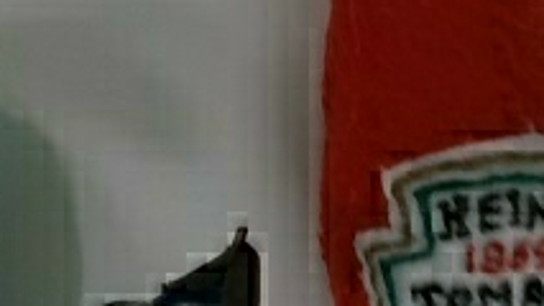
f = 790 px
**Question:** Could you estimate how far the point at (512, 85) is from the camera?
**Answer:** 15.5 cm.

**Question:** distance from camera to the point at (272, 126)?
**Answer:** 20.2 cm.

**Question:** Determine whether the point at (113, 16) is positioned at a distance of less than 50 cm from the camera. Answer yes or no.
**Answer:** Yes.

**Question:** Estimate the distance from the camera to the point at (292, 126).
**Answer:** 20.2 cm.

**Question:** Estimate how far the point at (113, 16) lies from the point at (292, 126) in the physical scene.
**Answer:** 5.4 cm.

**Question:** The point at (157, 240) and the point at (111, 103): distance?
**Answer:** 3.7 cm.

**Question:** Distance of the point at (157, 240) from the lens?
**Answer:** 19.9 cm.

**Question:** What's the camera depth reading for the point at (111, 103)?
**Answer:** 20.2 cm.

